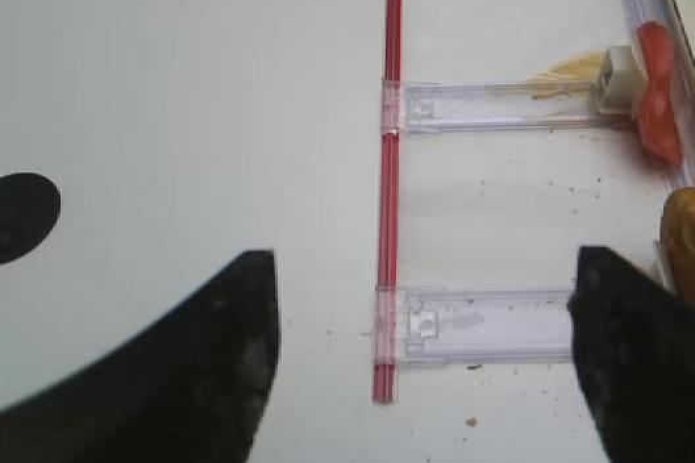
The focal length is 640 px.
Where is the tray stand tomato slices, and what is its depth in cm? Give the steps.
Location: (657, 108)
Endpoints: (650, 21), (661, 160)
Size in pixels = √((661 - 650)² + (160 - 21)²) = 139 px
Actual size ≈ 8.1 cm
Distance = focal length · actual size / size in pixels = 640 · 8.1 / 139 = 37.3 cm
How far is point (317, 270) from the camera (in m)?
0.342
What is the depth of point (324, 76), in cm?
41.5
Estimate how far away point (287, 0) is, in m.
0.455
